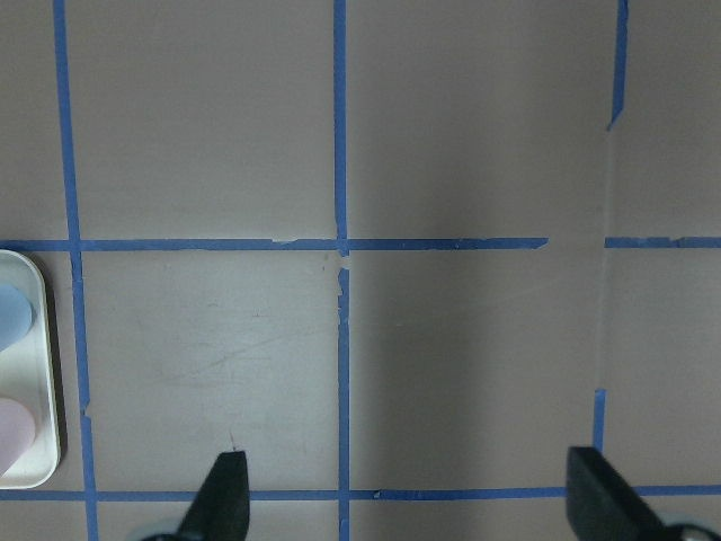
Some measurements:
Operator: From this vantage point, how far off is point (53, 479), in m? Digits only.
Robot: 0.494
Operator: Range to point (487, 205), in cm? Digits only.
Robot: 46.8
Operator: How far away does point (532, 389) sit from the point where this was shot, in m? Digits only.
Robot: 0.488
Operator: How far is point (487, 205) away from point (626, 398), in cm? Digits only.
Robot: 22.6
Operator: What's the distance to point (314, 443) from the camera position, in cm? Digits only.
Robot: 49.2
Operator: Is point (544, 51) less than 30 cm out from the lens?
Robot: No.
